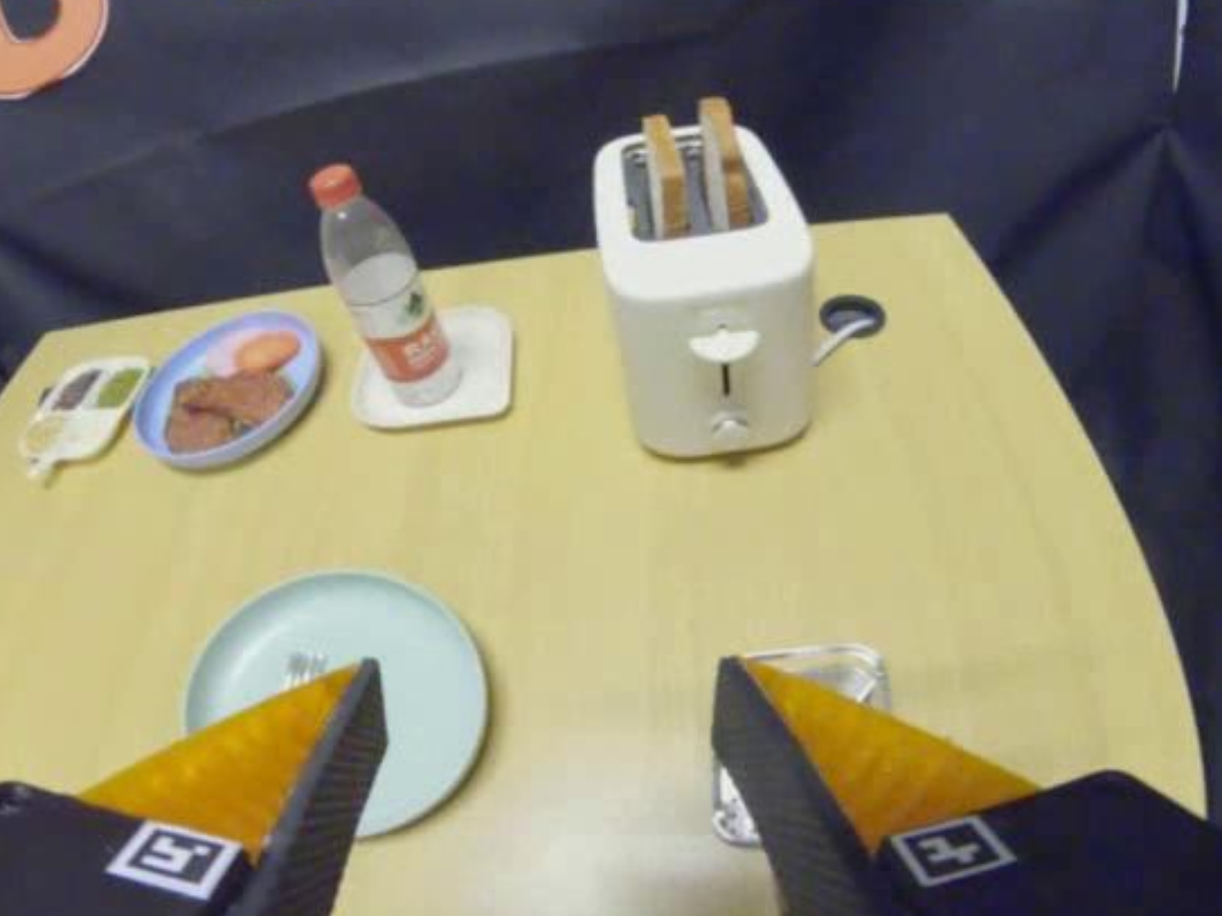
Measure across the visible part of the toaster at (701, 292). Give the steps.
Actual size: about 11.4 cm
Edges: (608, 299), (810, 285)
Size in pixels = sqrt((810 - 608)^2 + (299 - 285)^2) = 202 px
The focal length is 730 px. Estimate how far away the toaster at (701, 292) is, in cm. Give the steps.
Distance = focal length * actual size / size in pixels = 730 * 11.4 / 202 = 41.2 cm
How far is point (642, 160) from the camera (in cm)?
51.5
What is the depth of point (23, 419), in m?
0.71
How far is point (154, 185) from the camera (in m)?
0.80
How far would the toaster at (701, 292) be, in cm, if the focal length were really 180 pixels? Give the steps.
Distance = focal length * actual size / size in pixels = 180 * 11.4 / 202 = 10.2 cm
